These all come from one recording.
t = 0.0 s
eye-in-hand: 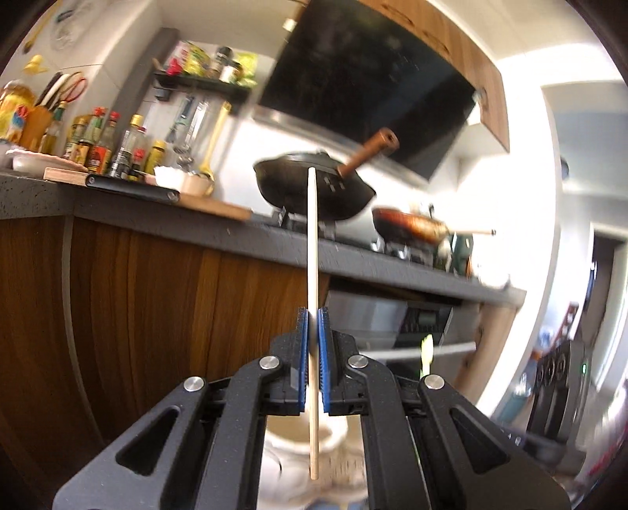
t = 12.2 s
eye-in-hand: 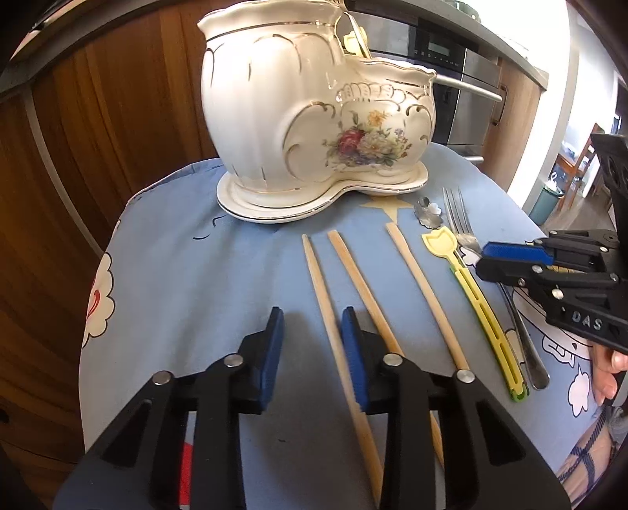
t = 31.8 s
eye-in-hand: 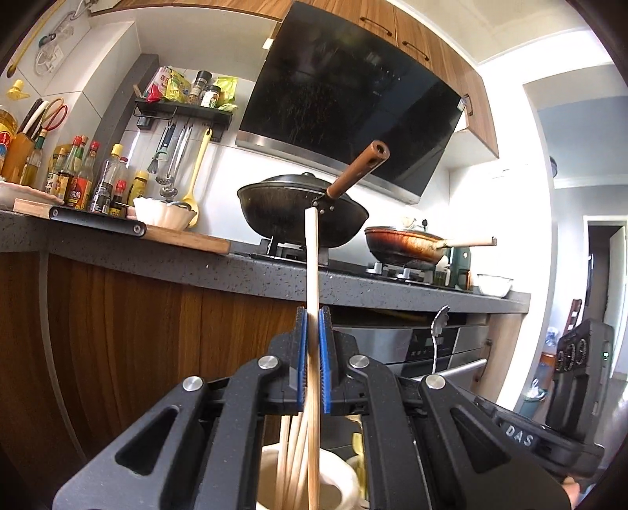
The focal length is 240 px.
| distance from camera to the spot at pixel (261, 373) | 74 mm |
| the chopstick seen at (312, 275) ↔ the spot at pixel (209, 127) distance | 848 mm |
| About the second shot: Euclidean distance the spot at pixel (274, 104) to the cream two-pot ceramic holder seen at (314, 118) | 23 mm |
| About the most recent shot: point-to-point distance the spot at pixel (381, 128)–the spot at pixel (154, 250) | 931 mm |
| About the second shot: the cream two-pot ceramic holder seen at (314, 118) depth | 111 mm |
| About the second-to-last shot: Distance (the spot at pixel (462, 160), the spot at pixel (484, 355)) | 278 mm |
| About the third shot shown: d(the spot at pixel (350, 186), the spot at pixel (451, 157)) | 1141 mm |
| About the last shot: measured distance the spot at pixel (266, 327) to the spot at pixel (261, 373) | 271 mm |
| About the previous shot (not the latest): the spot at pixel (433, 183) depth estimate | 219 mm |
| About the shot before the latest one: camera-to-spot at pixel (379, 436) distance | 84 mm |
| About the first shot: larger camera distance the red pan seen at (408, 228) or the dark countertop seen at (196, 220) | The red pan |
